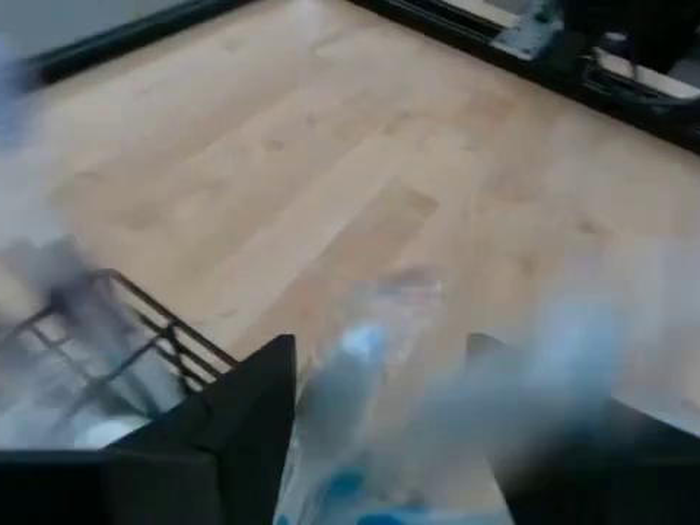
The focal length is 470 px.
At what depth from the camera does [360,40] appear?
571 mm

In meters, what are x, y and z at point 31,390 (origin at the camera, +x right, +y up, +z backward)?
(-0.110, -0.044, -0.157)

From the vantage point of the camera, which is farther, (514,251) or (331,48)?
(331,48)

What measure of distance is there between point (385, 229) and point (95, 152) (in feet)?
0.790

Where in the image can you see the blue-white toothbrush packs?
(353,382)

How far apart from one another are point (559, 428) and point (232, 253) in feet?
0.941

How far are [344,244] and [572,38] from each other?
422 millimetres

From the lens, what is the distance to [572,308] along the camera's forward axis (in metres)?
0.354

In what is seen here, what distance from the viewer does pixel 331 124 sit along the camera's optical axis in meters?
0.449

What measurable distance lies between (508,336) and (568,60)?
40.4cm

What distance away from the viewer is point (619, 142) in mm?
521

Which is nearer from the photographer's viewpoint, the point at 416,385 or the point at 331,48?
the point at 416,385

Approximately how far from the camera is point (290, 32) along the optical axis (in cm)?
55.3

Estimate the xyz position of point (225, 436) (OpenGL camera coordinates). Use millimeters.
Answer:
(-16, -23, -61)

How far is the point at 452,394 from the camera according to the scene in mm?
291

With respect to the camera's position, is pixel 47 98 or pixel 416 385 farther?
pixel 47 98

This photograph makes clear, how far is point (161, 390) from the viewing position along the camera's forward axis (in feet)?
0.653

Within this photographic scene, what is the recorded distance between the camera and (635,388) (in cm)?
31.8
